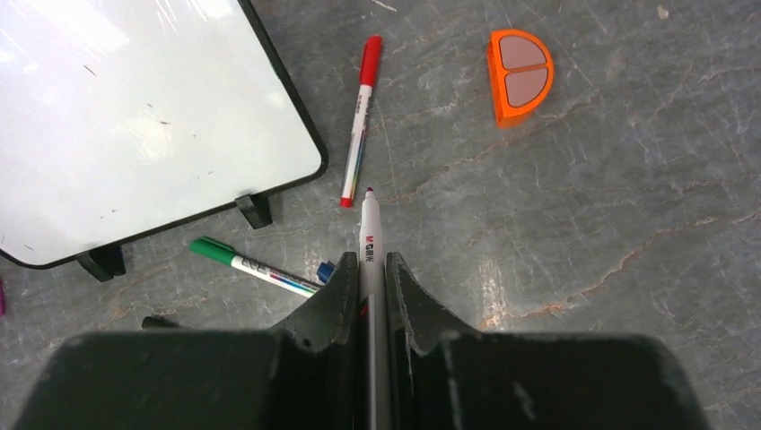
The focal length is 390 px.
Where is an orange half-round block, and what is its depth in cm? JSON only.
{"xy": [521, 69], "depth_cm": 27.0}
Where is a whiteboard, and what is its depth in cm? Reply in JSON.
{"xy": [157, 127], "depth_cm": 26.1}
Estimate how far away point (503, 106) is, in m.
0.271
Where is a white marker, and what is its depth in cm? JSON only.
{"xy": [373, 411], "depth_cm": 8.4}
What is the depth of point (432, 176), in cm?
30.7
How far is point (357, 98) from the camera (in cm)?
32.2
